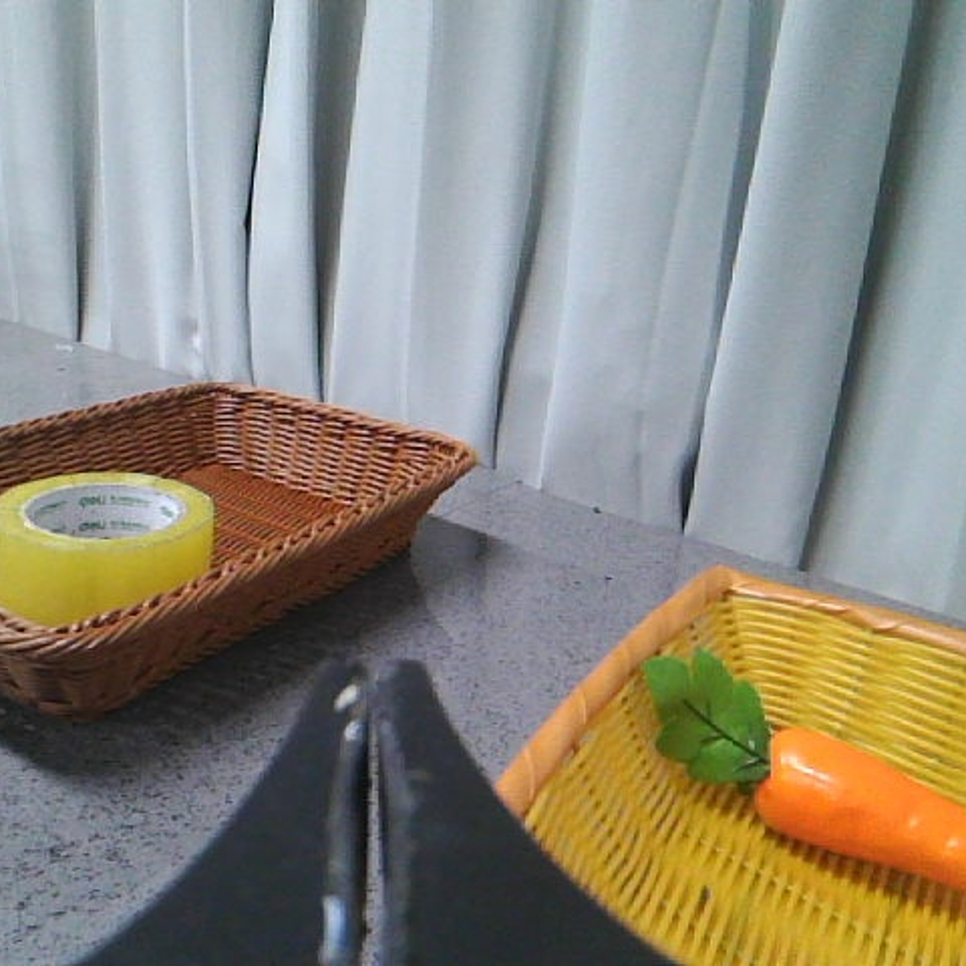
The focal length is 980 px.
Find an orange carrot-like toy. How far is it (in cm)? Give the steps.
Position in the image: (826, 793)
Edges: (795, 836), (849, 744)
Size in pixels = sqrt((849 - 795)**2 + (836 - 744)**2) = 107 px
Actual size ~ 4.1 cm
Depth = focal length * actual size / size in pixels = 980 * 4.1 / 107 = 37.6 cm
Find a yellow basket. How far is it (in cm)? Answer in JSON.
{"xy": [673, 850], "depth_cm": 36.8}
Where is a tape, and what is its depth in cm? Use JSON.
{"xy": [87, 544], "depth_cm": 45.7}
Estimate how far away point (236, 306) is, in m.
0.918
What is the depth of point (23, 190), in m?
1.084
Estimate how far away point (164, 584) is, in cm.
46.3
